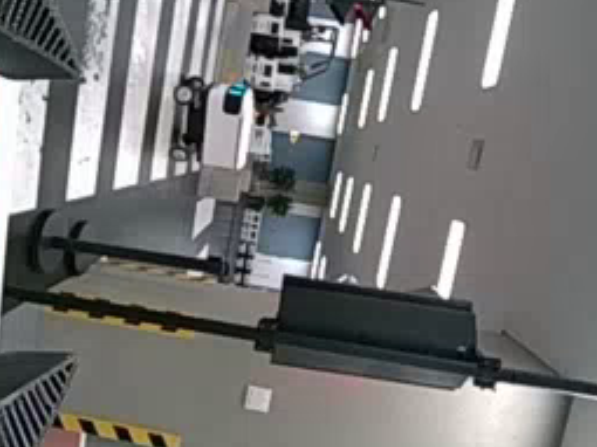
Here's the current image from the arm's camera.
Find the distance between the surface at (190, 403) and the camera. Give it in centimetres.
Roughly 256.1cm.
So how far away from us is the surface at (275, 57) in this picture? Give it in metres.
Roughly 9.438m.
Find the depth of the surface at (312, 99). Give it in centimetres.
Roughly 1260.9cm from the viewpoint.
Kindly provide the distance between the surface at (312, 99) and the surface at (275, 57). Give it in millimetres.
They're about 3265mm apart.
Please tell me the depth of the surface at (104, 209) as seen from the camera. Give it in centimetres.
The camera is 319.3cm from the surface at (104, 209).
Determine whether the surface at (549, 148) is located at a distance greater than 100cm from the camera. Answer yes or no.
Yes.
